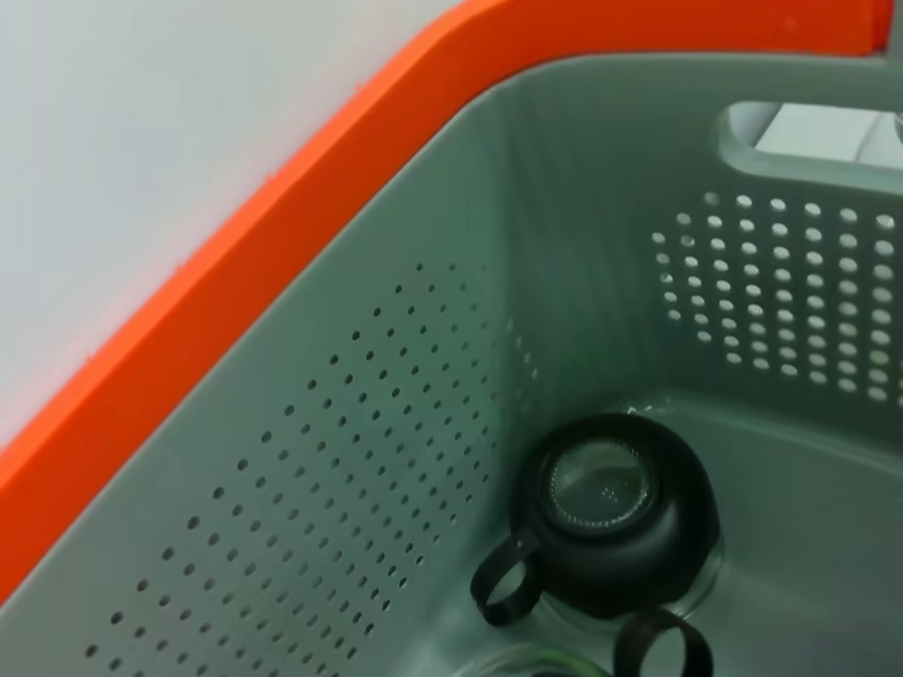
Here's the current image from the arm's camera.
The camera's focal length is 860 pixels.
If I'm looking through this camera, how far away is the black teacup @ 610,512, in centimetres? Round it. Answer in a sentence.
The black teacup @ 610,512 sits 29cm from the camera.
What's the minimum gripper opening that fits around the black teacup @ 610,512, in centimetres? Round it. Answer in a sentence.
For the black teacup @ 610,512, the width is 7cm.
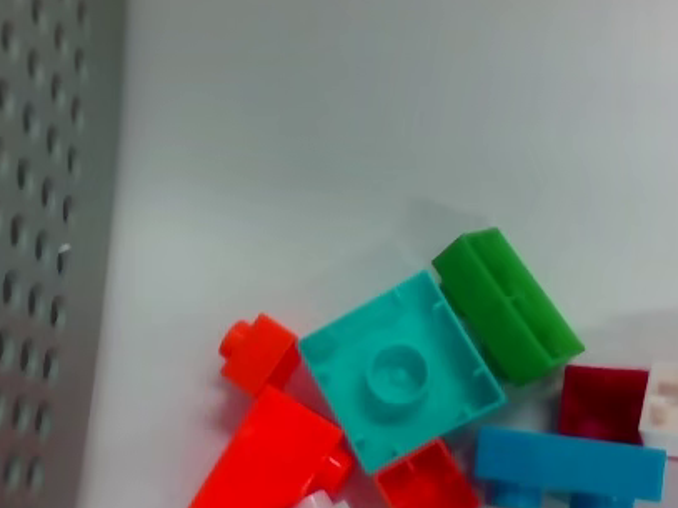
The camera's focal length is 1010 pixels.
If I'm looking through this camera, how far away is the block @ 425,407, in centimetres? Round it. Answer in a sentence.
The block @ 425,407 sits 21cm from the camera.
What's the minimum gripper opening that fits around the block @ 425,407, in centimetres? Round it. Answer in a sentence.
For the block @ 425,407, the width is 3cm.
